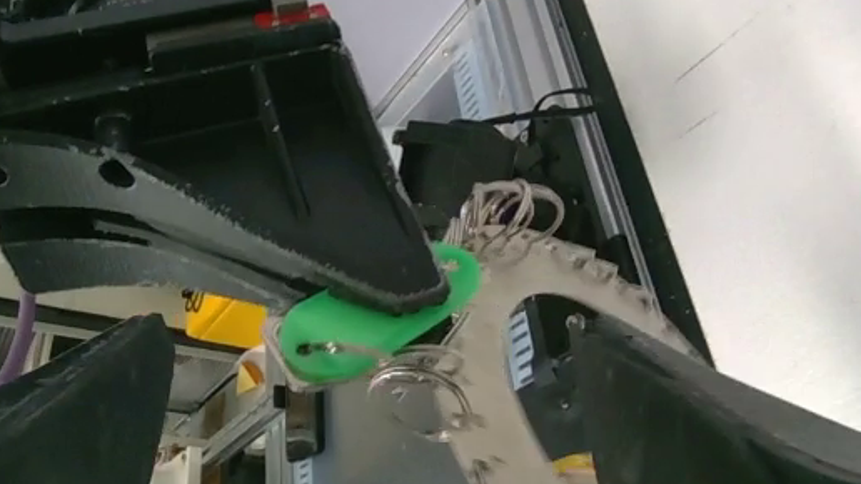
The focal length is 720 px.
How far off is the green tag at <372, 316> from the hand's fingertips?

0.4 centimeters.

